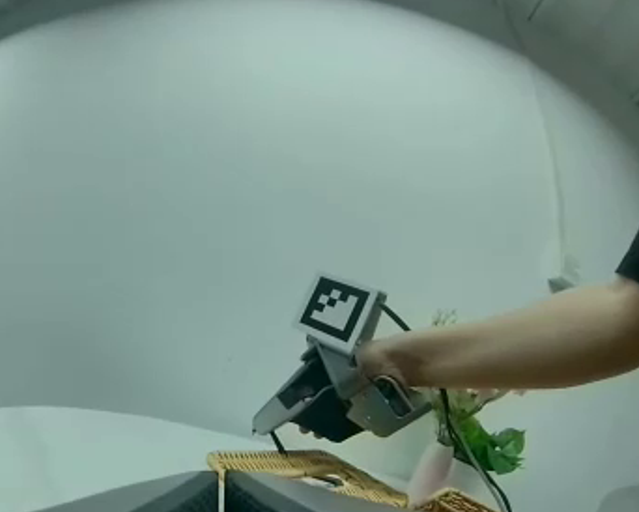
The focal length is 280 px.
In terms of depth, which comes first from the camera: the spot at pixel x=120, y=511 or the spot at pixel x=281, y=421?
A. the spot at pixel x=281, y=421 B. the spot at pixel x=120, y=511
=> B. the spot at pixel x=120, y=511
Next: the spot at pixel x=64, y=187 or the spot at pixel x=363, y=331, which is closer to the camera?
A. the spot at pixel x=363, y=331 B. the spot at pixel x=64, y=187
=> A. the spot at pixel x=363, y=331
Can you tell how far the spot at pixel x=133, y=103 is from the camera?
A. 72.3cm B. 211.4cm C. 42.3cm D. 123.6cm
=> A. 72.3cm
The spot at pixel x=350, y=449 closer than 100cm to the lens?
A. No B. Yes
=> B. Yes
